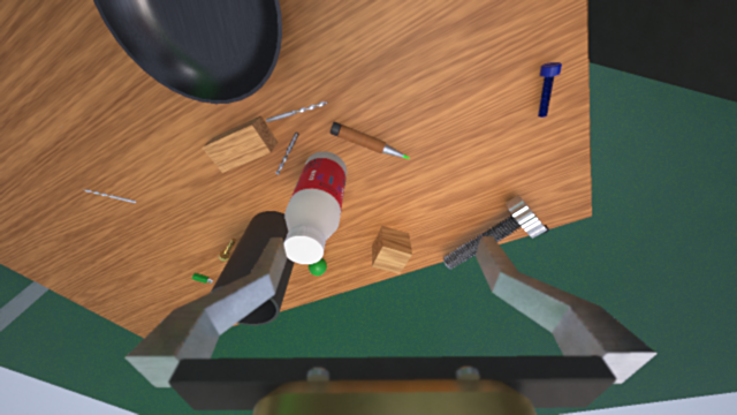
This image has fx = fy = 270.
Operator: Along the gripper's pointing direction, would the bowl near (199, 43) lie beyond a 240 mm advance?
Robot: no
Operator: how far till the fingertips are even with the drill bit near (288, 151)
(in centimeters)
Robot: 18.5
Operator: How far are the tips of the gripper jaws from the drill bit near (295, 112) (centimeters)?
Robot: 20.0
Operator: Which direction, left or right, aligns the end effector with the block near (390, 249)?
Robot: right
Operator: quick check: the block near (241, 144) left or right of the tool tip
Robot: left
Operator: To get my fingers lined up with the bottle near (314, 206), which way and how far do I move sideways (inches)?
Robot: left by 1.9
